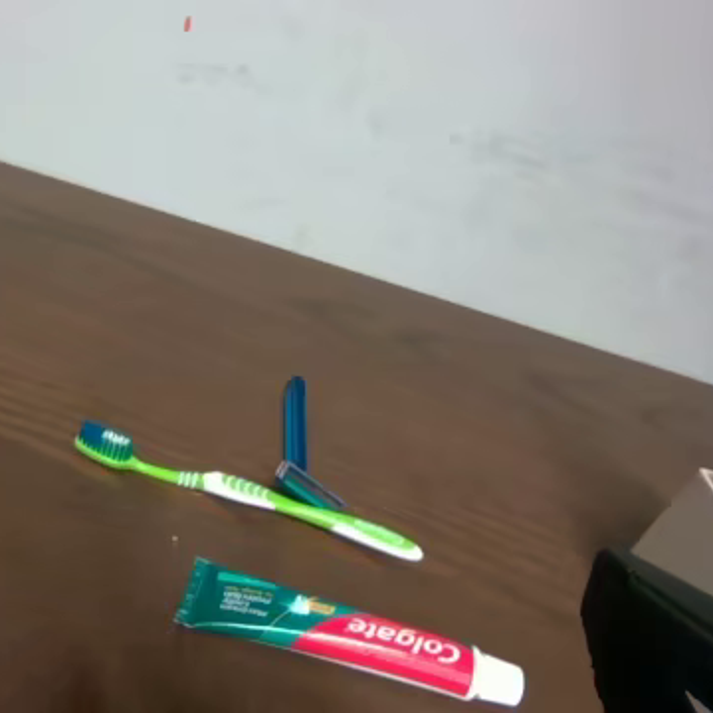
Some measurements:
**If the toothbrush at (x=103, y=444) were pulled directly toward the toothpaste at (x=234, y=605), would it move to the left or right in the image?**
Right.

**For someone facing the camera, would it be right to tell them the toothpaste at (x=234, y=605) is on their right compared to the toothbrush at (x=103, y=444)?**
No.

